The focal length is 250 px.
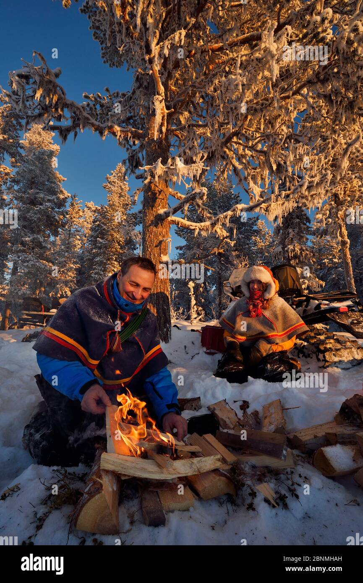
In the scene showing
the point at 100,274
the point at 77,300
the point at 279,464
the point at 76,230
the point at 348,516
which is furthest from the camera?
the point at 76,230

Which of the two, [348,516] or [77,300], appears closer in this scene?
[348,516]

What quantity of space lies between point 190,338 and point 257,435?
5007mm

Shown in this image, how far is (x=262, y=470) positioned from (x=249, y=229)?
2573cm

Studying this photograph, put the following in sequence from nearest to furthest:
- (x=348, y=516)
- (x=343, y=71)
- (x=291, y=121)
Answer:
(x=348, y=516) → (x=343, y=71) → (x=291, y=121)

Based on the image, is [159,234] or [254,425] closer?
[254,425]

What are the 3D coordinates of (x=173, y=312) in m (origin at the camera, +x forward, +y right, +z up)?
(17.97, -0.57, -1.52)

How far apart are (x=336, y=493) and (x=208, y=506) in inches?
41.8

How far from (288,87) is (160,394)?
903 cm

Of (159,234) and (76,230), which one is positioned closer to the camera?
(159,234)

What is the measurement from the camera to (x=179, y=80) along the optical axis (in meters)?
8.85

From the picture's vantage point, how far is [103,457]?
1756 millimetres

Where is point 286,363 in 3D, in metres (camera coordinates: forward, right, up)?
(4.55, 1.91, -1.32)

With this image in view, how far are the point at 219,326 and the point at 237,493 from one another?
4.73 m

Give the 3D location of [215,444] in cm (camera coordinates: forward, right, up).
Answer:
(244, 34, -149)

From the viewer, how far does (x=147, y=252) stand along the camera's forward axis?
7.69 m

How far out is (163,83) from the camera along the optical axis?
8.16 meters

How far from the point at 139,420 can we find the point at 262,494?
4.15 ft

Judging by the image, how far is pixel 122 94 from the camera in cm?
870

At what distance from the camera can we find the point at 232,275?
20.9ft

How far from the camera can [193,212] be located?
84.4 feet

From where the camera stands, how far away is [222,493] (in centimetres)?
200

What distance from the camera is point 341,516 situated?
1.86 m
